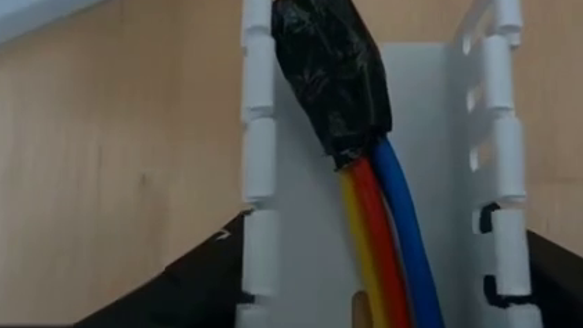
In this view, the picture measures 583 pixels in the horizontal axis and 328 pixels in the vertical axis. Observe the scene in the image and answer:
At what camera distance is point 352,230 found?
0.109 meters

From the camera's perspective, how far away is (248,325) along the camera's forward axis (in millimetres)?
78

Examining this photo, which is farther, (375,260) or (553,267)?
(375,260)

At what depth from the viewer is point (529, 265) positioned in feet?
0.243

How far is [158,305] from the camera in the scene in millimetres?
64

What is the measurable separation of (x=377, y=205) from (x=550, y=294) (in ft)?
0.144

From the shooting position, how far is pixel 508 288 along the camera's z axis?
2.92 inches

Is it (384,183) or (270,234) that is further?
(384,183)

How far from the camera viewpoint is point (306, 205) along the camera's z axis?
0.378ft

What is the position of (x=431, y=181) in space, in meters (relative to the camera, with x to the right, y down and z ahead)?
(0.037, 0.005, 0.116)

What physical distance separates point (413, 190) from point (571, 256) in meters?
0.048

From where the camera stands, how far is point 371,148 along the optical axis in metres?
0.105

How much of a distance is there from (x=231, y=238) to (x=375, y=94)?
0.148 ft

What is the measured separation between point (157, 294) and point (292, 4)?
6.7 cm

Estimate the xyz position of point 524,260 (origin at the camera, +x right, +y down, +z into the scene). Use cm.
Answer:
(3.9, 1.6, 7.3)

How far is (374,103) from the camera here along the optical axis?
101mm

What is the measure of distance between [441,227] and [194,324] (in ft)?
0.239

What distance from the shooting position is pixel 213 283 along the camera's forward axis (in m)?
0.071

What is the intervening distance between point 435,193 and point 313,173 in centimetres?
3.2

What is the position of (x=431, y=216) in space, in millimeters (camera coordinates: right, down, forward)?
(36, 14, 114)

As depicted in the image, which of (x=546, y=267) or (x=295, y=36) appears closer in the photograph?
(x=546, y=267)
